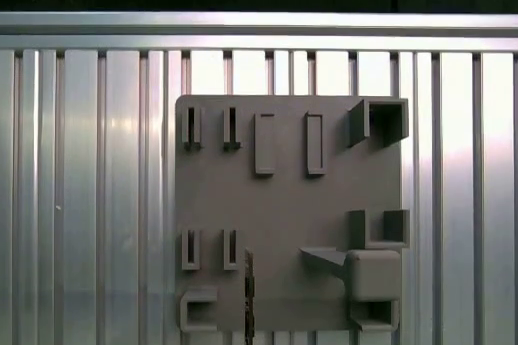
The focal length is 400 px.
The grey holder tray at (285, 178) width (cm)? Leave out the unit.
20.0

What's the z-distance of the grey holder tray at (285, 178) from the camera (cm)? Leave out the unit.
36.4

